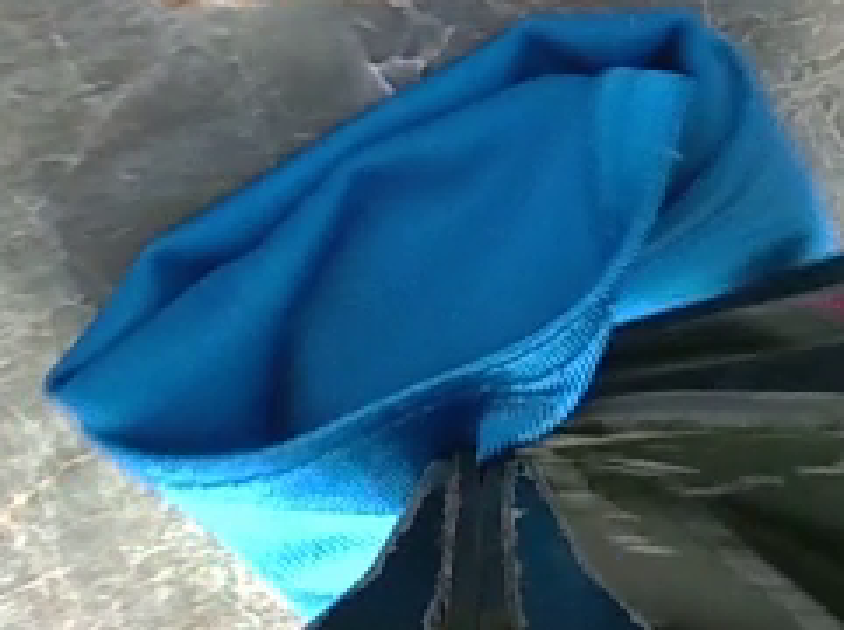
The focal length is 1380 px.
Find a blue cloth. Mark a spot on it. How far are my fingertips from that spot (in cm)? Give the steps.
Where the fingertips would meet: pixel (481, 486), depth ≈ 14.9 cm
Blue cloth: pixel (400, 299), depth ≈ 14.0 cm
Ahead = object depth - fingertip depth = 14.0 - 14.9 = -0.9 cm
Right of the fingertips ≈ -0.8 cm
Down from the fingertips ≈ -2.0 cm
Distance = sqrt(ahead^2 + right^2 + down^2) = sqrt((-0.9)^2 + (-0.8)^2 + (-2.0)^2) = 2.3 cm
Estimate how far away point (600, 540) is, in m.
0.139
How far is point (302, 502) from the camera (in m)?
0.144
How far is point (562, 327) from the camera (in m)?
0.132
